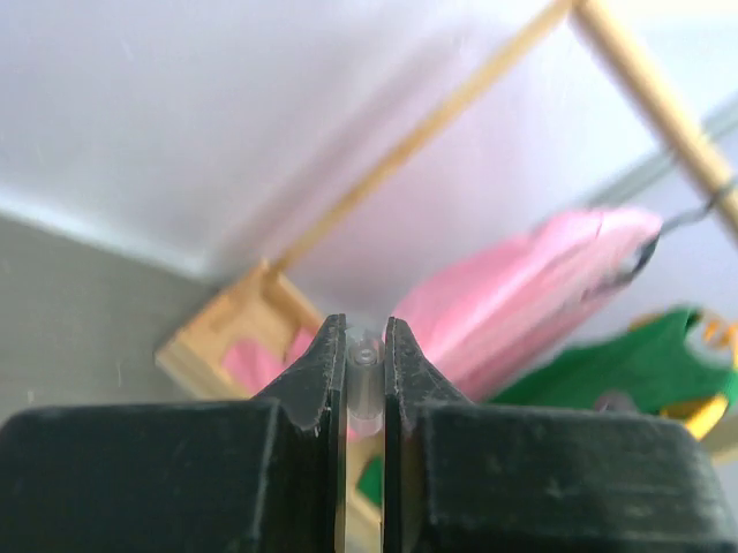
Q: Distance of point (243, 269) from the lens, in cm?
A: 70.3 cm
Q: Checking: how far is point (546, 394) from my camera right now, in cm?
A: 63.3 cm
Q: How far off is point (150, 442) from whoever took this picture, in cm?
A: 3.3 cm
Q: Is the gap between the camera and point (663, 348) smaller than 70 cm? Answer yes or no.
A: Yes
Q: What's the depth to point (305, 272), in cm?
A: 75.3 cm
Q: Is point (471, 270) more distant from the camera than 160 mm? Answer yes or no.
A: Yes
